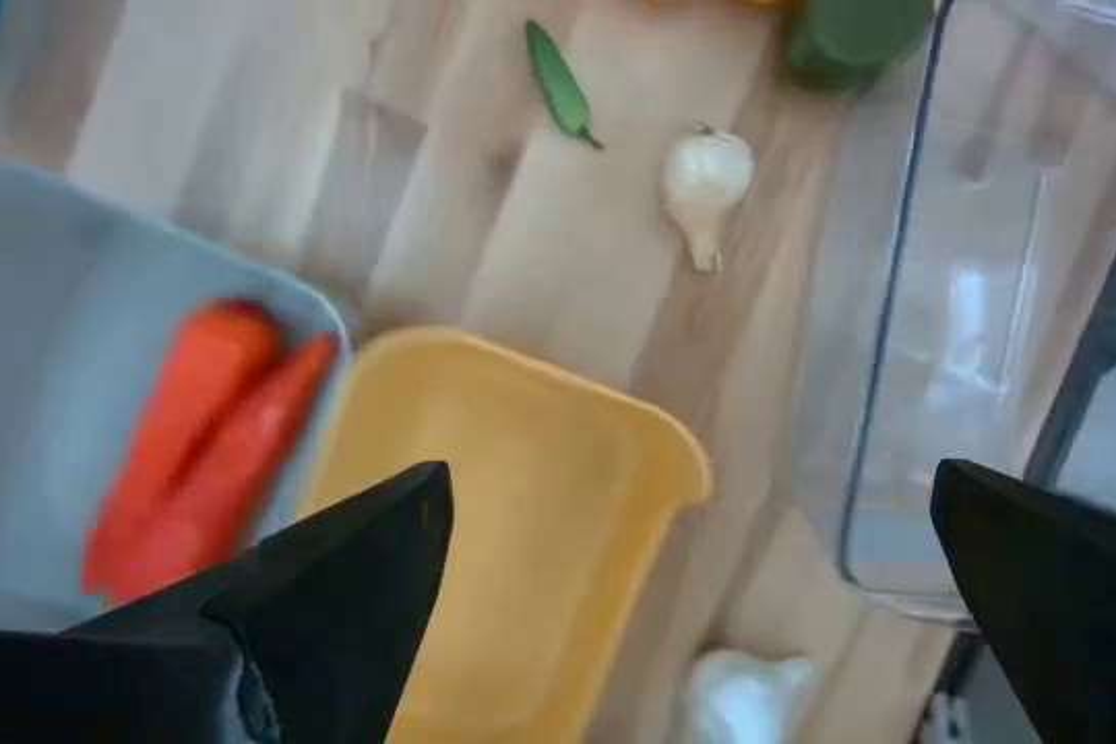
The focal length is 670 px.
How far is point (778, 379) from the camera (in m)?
0.352
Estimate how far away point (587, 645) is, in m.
0.321
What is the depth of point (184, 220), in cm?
29.6
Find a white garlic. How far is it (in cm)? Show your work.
Position in the image: (711, 164)
Endpoints: (685, 239), (721, 133)
Span in the image = √((721 - 685)² + (239 - 133)²) = 112 px
Physical span ≈ 4.9 cm
Distance from the camera = focal length × physical span / span in the image = 670 × 4.9 / 112 = 29.3 cm
